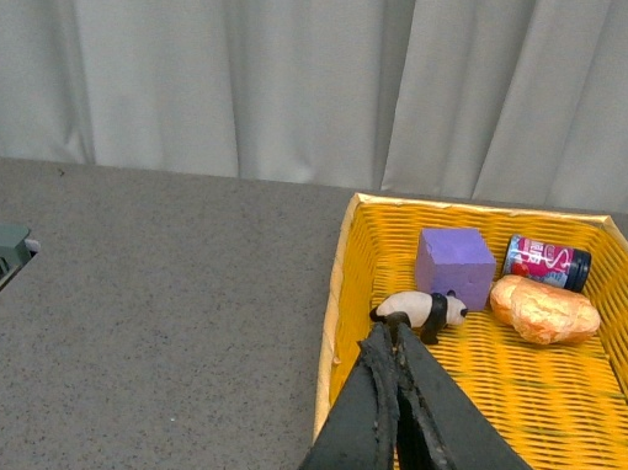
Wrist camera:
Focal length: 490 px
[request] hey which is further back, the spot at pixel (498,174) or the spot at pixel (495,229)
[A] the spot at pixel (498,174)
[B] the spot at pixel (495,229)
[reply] [A] the spot at pixel (498,174)
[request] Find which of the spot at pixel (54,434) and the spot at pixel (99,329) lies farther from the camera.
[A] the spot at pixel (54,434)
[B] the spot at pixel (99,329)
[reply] [B] the spot at pixel (99,329)
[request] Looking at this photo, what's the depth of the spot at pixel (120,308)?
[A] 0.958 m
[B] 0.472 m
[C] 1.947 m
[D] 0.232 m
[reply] [B] 0.472 m
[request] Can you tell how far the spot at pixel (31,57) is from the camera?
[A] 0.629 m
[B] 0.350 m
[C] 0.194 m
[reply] [A] 0.629 m
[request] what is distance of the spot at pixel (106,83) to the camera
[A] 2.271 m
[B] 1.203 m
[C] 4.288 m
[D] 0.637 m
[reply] [D] 0.637 m
